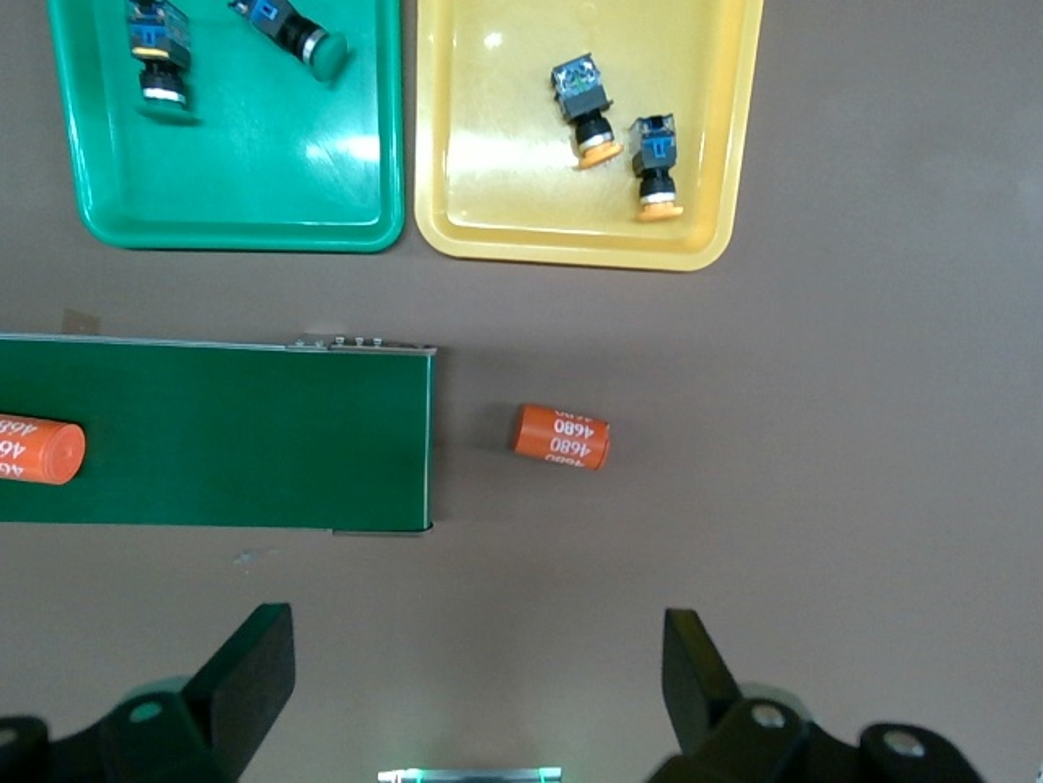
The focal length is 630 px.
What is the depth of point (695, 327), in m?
0.574
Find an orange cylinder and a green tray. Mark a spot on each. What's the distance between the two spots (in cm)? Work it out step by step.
Orange cylinder: pixel (41, 449), depth ≈ 45.3 cm
Green tray: pixel (287, 163), depth ≈ 51.5 cm
Difference in the image plane ≈ 27.7 cm
Depth difference = 51.5 − 45.3 = 6.2 cm
Distance = √(difference in the image plane² + depth difference²) = √(27.7² + 6.2²) = 28.4 cm
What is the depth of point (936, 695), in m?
0.698
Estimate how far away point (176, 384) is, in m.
0.484
